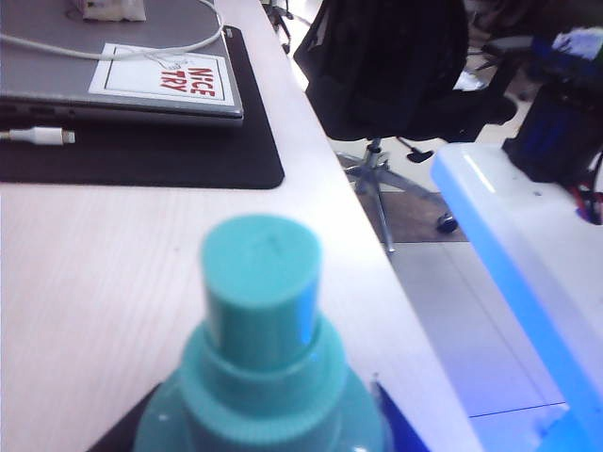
Input: The laptop at pixel (123, 85) vs the office chair at pixel (386, 66): is the first one farther from the camera? (Y/N)
Output: N
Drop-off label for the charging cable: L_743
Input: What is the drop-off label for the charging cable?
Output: L_743
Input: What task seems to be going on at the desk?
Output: Unclear; no task is plainly under way
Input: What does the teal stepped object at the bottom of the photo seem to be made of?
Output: Plastic, by the look of it
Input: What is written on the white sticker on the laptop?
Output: The white sticker reads "NICE TRY" in red letters.
